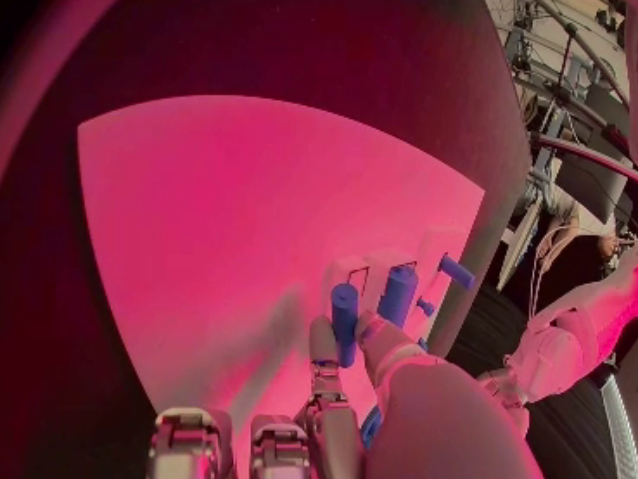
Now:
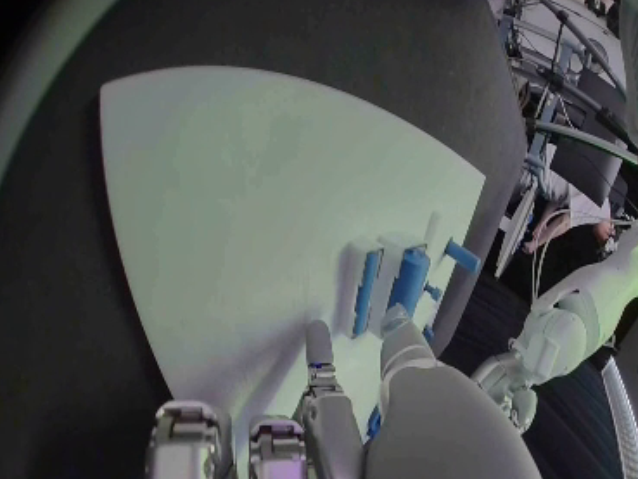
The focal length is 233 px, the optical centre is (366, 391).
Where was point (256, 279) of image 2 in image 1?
[238, 297]
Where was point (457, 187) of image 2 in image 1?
[453, 202]
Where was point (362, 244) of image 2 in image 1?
[346, 263]
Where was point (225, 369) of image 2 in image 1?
[209, 380]
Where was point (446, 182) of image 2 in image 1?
[441, 197]
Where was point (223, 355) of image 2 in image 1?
[207, 367]
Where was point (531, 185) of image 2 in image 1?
[536, 199]
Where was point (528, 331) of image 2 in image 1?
[523, 348]
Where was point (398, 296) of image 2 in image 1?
[385, 313]
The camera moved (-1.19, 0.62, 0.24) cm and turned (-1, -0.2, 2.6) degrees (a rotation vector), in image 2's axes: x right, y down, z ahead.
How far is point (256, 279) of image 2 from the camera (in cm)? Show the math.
Match in image 1: (238, 297)
Lens distortion: too large to triangulate
Depth ~ 9.4 cm
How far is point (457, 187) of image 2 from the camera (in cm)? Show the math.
Match in image 1: (453, 202)
Lens distortion: too large to triangulate
Depth ~ 20.8 cm
